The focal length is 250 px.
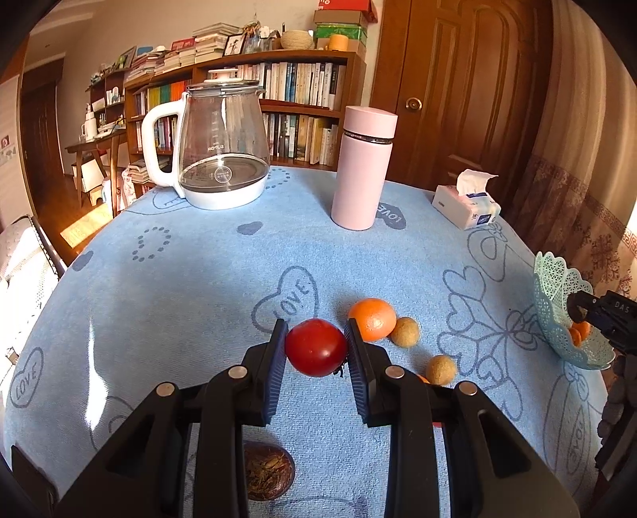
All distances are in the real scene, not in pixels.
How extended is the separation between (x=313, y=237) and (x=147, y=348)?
0.224m

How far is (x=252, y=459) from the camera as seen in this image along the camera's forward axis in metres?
0.104

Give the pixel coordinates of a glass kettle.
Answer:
[223,147]

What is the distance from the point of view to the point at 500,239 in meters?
0.375

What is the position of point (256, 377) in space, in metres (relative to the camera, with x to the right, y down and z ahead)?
(-0.020, 0.039, 0.075)

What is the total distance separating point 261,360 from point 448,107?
47.99 inches

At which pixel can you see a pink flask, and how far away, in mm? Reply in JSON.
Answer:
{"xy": [364, 167], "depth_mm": 277}

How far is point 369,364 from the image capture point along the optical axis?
81 millimetres

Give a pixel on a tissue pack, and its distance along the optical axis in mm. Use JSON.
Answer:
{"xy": [468, 203], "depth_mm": 361}

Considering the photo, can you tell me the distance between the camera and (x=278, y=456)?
11.1 centimetres

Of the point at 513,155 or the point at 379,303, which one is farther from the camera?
the point at 513,155

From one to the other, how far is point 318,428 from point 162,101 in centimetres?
183.4

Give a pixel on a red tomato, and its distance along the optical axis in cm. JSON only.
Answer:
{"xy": [316, 346], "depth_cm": 10.4}

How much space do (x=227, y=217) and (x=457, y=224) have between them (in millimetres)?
383

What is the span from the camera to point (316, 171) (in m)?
0.471

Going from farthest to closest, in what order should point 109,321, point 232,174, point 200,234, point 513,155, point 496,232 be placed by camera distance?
point 513,155 > point 496,232 > point 232,174 > point 200,234 > point 109,321

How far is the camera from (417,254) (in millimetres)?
305

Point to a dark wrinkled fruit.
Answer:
(267, 471)

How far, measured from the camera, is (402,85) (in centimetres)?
84.8

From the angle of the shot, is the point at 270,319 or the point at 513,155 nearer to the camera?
the point at 270,319

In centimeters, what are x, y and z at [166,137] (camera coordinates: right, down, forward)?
(-98.1, -82.2, 123.1)

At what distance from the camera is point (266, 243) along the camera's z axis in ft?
0.928
